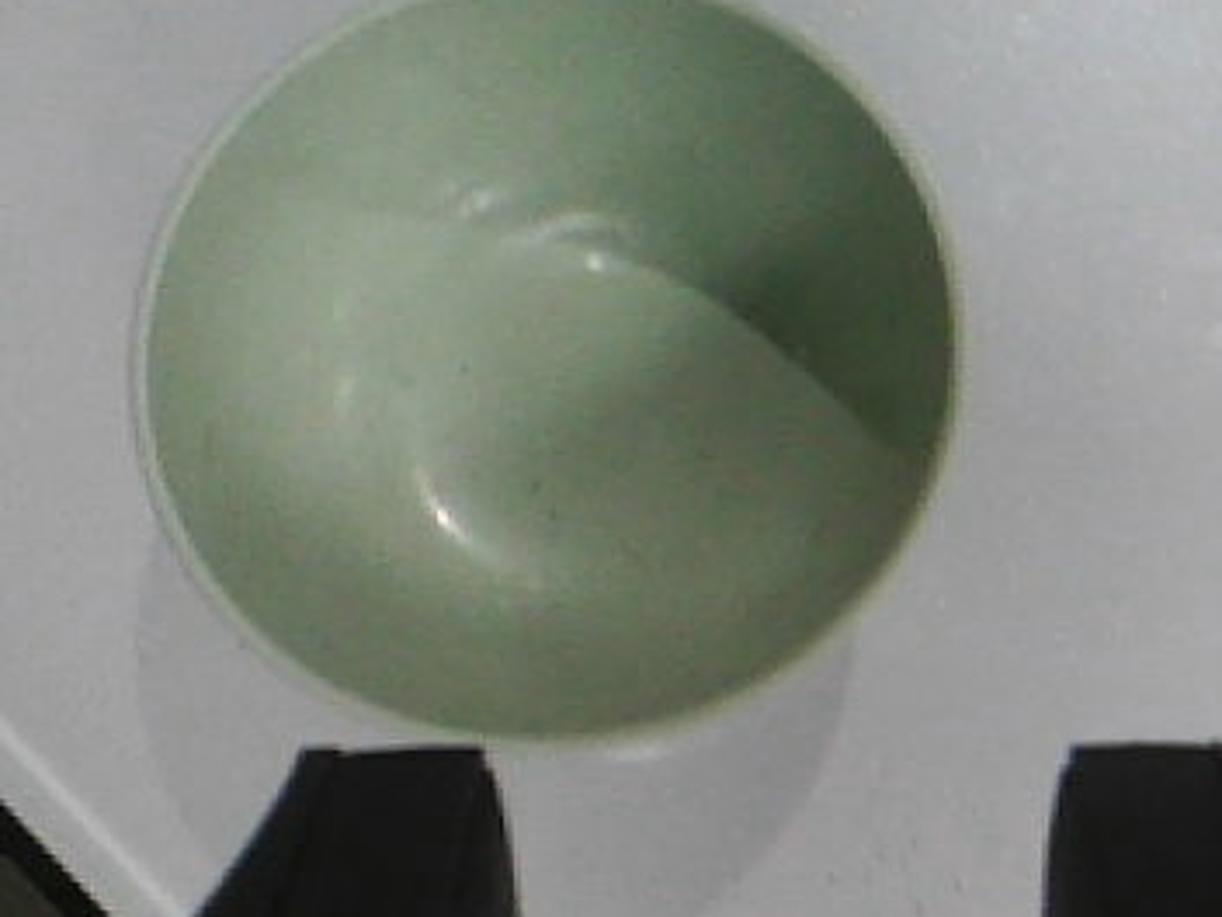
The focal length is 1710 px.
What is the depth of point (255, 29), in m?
0.348
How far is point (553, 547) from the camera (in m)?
0.324
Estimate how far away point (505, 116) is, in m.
0.308
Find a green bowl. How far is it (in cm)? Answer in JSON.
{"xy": [546, 317], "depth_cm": 33.3}
